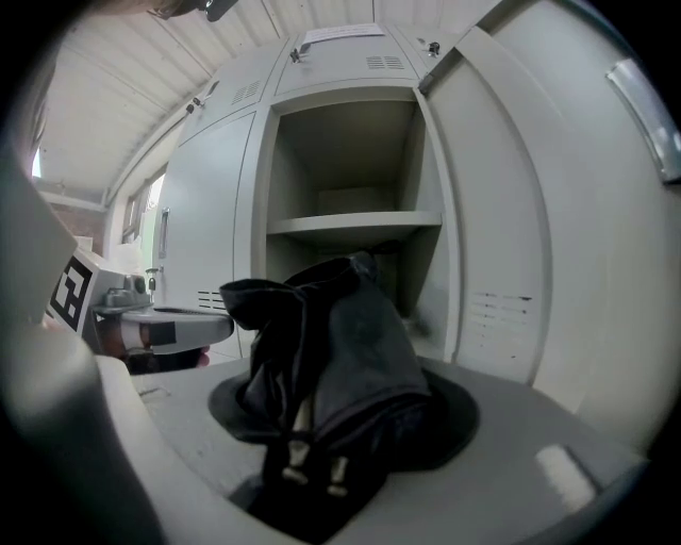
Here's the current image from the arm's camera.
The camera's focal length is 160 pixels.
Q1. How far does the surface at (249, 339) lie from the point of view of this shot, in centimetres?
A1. 19.6 cm

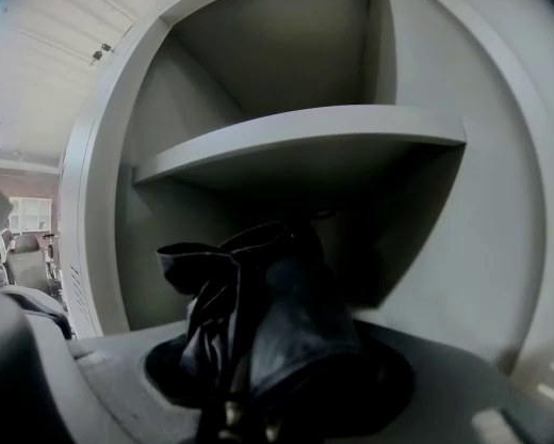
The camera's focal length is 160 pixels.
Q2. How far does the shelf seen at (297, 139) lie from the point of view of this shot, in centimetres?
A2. 9.4 cm

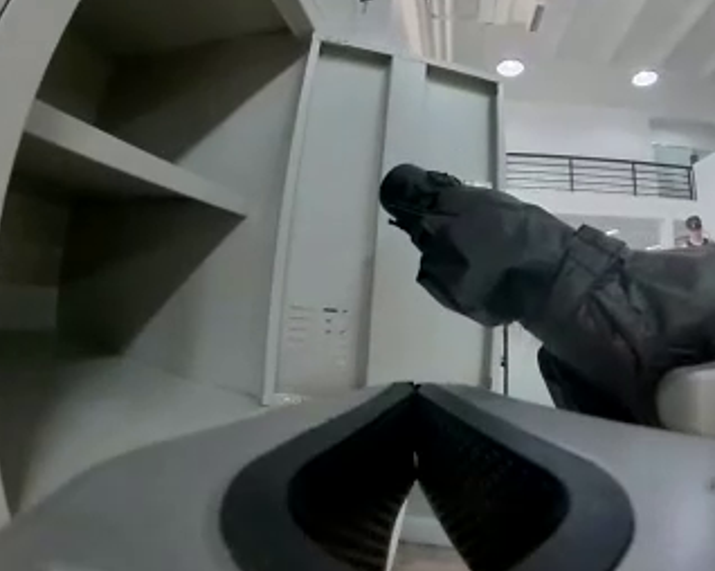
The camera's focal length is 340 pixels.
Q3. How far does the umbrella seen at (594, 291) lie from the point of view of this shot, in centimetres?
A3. 12.2 cm

